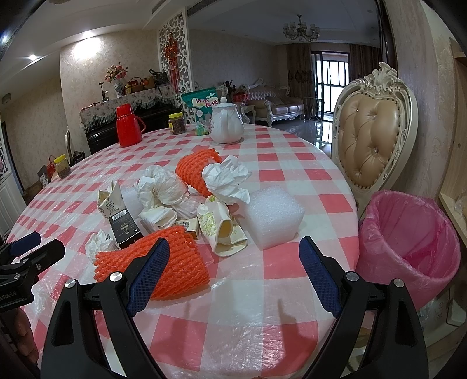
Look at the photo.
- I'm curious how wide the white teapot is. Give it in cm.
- approximately 11.2 centimeters
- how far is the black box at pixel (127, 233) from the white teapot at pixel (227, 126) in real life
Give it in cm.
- approximately 47.1 centimeters
